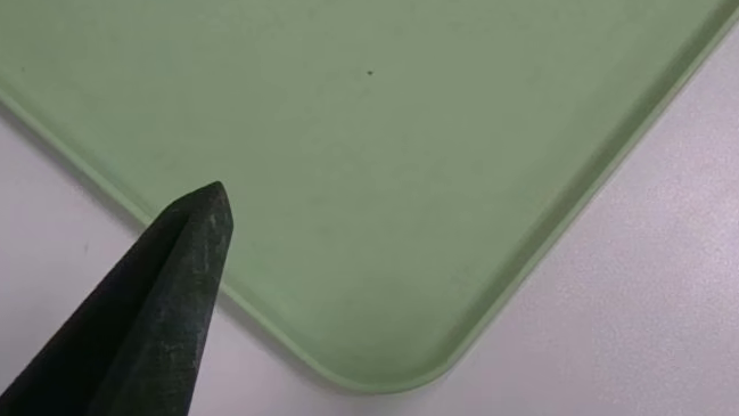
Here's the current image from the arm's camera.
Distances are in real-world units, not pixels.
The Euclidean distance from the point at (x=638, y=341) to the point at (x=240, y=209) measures 14.6 cm.
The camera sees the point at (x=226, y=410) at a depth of 25.1 cm.
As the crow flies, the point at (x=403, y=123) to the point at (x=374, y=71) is 2.2 cm.
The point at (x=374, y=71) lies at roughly 26.3 cm from the camera.
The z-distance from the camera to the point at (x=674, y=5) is 26.2 cm.
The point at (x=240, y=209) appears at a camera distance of 25.8 cm.
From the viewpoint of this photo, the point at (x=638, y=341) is 24.8 cm away.
